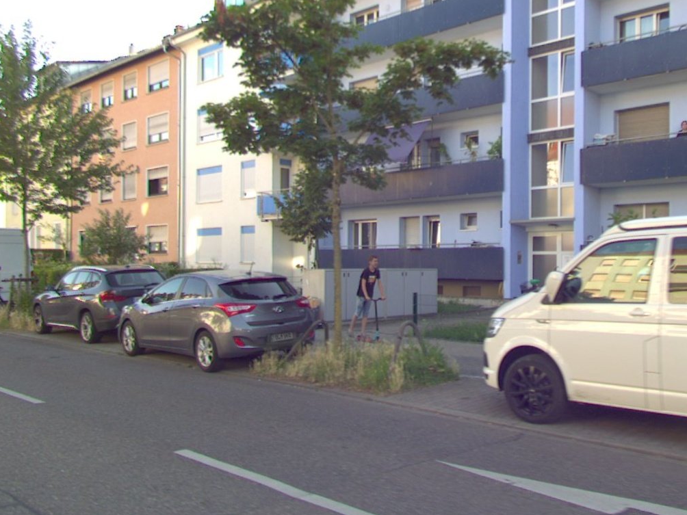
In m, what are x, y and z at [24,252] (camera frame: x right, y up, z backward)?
(-9.15, 0.14, -21.14)

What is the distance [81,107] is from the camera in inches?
773

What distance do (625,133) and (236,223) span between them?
59.8 ft

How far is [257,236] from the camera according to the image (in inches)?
1205

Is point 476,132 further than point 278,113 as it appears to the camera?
Yes

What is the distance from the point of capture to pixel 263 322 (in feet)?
34.2

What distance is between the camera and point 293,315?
1076cm

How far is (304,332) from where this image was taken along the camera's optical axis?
10.6 meters

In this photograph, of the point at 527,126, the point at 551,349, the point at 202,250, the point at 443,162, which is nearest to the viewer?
the point at 551,349

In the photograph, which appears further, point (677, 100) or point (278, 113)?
point (677, 100)

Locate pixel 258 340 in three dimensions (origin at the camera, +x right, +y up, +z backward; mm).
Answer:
(-1223, -1191, -10334)

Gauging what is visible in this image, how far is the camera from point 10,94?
1769 centimetres

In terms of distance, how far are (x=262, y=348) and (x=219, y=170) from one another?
2377 centimetres

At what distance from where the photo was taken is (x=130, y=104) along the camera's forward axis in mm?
39652

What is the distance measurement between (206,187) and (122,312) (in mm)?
21991

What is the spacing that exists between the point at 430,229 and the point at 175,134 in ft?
54.4

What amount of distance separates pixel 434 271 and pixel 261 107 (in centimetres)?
947

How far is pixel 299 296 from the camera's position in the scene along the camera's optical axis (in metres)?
11.0

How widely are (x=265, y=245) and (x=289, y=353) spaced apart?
20191 mm

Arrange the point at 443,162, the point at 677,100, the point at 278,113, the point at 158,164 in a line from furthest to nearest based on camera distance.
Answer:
the point at 158,164 → the point at 443,162 → the point at 677,100 → the point at 278,113

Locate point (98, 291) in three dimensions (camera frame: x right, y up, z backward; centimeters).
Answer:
(-485, -66, -1438)

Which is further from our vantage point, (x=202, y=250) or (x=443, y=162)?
(x=202, y=250)

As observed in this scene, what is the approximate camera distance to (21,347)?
45.8 feet
